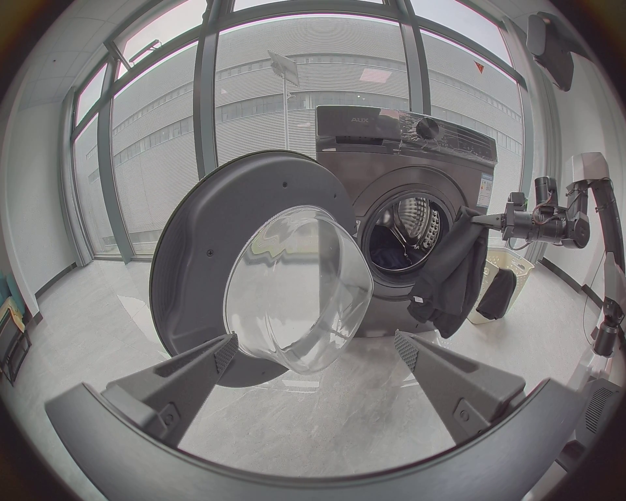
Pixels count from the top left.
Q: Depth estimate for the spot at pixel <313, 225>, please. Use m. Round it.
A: 0.28 m.
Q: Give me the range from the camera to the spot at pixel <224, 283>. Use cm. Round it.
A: 19 cm.
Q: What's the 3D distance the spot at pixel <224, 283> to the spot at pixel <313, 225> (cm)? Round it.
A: 16 cm.
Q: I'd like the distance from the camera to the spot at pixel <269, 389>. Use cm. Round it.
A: 49 cm.
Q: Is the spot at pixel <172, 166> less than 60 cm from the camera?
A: No.
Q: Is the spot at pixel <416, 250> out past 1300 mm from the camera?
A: No.
